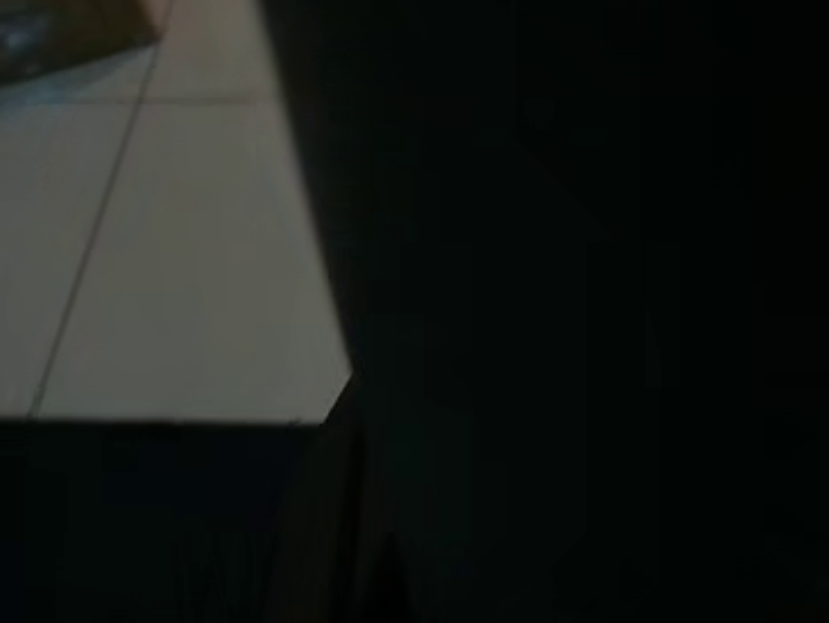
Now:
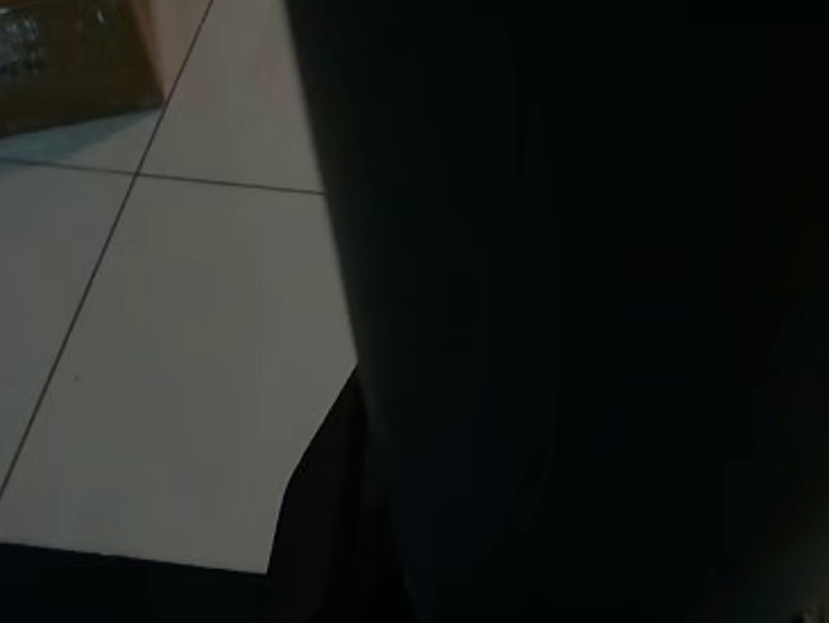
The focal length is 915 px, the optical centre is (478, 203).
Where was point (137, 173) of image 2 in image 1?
[139, 101]
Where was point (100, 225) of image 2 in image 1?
[110, 148]
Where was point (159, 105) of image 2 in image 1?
[153, 40]
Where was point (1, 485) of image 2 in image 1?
[45, 373]
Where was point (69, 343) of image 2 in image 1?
[92, 250]
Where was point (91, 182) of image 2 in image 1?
[99, 112]
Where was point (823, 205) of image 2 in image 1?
out of view
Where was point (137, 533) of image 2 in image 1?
[168, 401]
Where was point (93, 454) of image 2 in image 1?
[123, 340]
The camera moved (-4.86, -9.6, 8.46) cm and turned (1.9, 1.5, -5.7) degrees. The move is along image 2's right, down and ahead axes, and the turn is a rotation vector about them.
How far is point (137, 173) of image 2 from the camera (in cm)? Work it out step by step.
Same point in image 1: (139, 101)
Lens distortion: small
Without the rotation = (139, 101) rotated by (-1.9, -1.5, 5.7) degrees = (123, 96)
Parallax in y = 96 - 173 = -77 px
Pixels from centre = 96 - 203 = -107 px
Depth = (focal length × move down - pixels from centre × move ahead) / parallax = (915 × (-9.6) - (-107) × 8.46) / (-77) = (-8784 - (-905.22)) / (-77) = -7878.78 / (-77) = 102.3 cm
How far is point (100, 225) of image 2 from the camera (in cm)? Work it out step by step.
Same point in image 1: (110, 148)
Lens distortion: small
Without the rotation = (110, 148) rotated by (-1.9, -1.5, 5.7) degrees = (89, 140)
Parallax in y = 140 - 225 = -85 px
Pixels from centre = 140 - 203 = -63 px
Depth = (focal length × move down - pixels from centre × move ahead) / parallax = (915 × (-9.6) - (-63) × 8.46) / (-85) = (-8784 - (-532.98)) / (-85) = -8251.02 / (-85) = 97.1 cm
